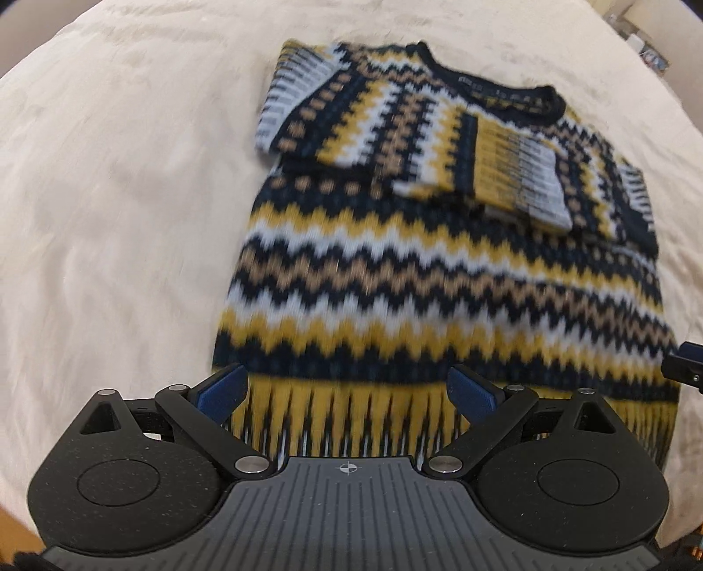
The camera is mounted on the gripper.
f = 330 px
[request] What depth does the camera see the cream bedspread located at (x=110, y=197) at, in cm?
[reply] roughly 17.9 cm
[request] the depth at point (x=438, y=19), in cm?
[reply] roughly 32.3 cm
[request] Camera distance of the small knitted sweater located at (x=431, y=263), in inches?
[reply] roughly 7.8 in
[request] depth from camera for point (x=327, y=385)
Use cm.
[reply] roughly 16.7 cm
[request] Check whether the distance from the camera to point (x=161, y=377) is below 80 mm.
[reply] no
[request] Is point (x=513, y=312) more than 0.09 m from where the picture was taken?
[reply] yes
